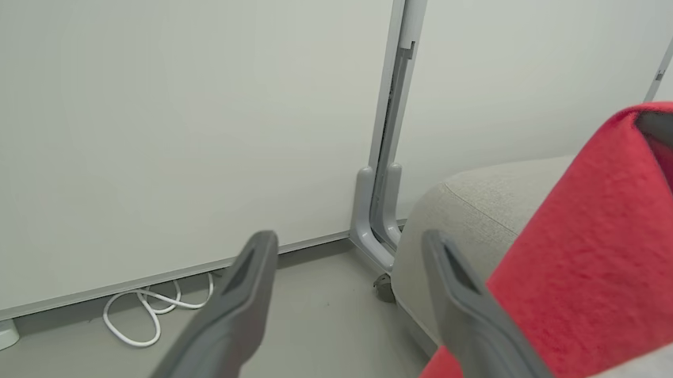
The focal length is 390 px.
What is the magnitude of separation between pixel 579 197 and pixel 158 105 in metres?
0.585

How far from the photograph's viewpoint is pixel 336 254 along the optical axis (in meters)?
0.941

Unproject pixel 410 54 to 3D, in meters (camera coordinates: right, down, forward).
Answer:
(0.146, -0.263, 0.760)

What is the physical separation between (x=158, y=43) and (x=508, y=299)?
0.570m

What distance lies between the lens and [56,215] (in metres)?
0.589

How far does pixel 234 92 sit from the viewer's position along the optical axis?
638 millimetres

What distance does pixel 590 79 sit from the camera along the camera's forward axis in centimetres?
106.2

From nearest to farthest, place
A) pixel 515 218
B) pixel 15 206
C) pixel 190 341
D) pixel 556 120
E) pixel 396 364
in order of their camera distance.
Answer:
pixel 190 341 < pixel 515 218 < pixel 15 206 < pixel 396 364 < pixel 556 120

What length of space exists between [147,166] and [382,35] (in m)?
0.462

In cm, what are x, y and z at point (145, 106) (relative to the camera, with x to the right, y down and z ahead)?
(-27.8, -12.0, 58.5)

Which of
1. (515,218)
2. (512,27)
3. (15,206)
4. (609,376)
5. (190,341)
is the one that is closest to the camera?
(190,341)

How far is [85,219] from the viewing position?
611 millimetres

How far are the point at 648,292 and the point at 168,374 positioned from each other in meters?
0.153

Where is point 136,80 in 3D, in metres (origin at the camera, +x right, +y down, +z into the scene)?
(-0.280, -0.152, 0.565)

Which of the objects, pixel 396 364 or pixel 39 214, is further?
pixel 396 364

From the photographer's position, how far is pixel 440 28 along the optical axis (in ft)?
2.509

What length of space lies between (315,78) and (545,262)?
0.599 metres

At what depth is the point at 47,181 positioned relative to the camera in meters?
0.565

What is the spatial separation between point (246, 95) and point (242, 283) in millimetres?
603

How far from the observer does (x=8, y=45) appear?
0.482m

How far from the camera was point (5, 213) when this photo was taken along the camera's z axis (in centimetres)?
55.4
